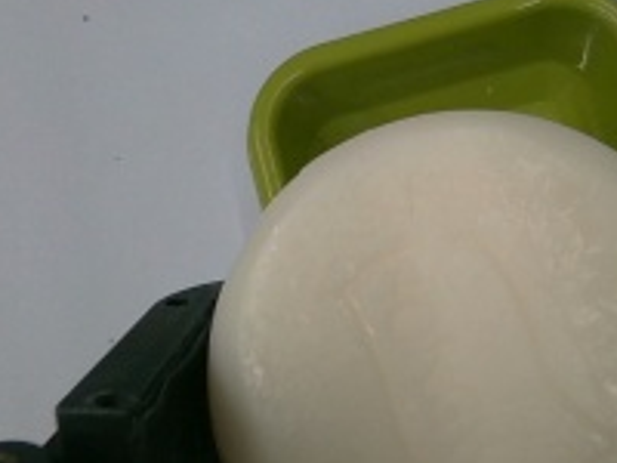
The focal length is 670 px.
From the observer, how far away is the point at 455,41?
158 millimetres

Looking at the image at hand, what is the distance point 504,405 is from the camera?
6.8 centimetres

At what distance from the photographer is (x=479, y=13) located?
15.6 cm

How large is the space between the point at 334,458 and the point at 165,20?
16.7 centimetres

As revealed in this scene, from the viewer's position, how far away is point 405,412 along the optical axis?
0.070 metres

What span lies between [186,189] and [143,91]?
0.033 m

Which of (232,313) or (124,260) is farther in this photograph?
(124,260)

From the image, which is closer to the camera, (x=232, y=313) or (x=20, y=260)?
(x=232, y=313)

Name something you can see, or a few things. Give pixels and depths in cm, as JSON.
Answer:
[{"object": "round white soap bar", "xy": [479, 381], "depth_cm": 6.9}, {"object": "green soap dish", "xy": [464, 69], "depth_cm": 16.4}]

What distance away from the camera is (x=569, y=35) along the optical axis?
0.515 ft

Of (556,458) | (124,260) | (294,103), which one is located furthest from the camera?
(124,260)

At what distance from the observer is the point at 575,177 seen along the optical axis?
0.073m

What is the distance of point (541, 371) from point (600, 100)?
0.111 meters

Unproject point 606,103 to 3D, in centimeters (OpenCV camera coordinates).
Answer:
(7.2, -3.1, 15.6)

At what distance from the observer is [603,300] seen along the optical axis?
0.226 ft

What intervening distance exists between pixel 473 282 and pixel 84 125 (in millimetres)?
160

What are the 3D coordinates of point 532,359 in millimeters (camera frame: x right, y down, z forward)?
(24, 14, 68)

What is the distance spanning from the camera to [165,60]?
0.204 meters
